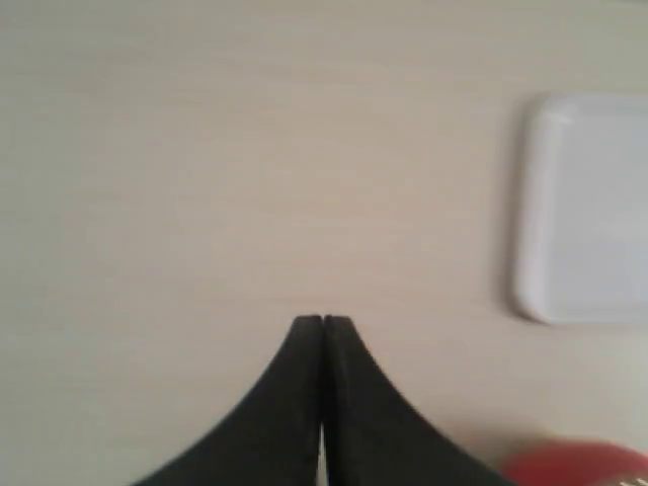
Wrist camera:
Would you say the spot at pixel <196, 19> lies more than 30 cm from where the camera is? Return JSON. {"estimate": true}
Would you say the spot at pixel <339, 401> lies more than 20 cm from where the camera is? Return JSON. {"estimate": false}
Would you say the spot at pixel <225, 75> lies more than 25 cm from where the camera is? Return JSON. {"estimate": true}
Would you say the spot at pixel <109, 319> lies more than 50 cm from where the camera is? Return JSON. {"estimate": false}
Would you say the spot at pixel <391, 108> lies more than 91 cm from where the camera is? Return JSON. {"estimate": false}
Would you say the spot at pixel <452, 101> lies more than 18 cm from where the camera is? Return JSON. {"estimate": true}
